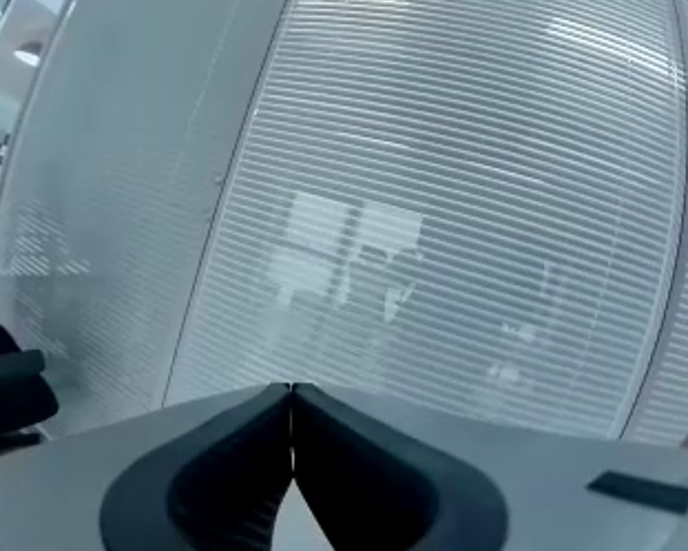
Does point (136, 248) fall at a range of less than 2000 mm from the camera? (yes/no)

Yes

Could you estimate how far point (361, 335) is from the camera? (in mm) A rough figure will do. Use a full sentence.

Point (361, 335) sits 746 mm from the camera.

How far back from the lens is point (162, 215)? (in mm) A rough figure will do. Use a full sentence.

The distance between the lens and point (162, 215) is 822 mm.

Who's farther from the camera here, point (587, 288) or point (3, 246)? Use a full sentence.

Seen from the camera, of point (587, 288) and point (3, 246) the further one is point (3, 246).

